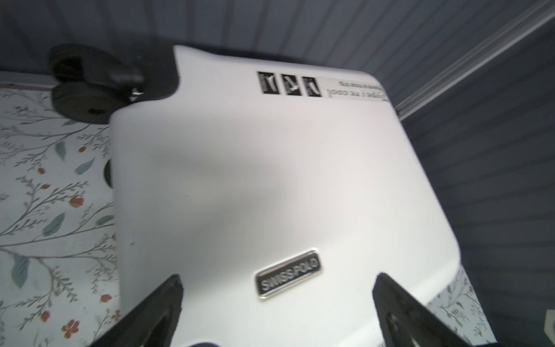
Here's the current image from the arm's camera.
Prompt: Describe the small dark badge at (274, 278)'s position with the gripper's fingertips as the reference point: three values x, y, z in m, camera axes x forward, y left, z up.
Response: (0.049, 0.002, -0.021)

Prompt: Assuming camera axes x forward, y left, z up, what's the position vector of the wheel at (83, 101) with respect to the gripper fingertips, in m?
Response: (0.071, 0.164, 0.108)

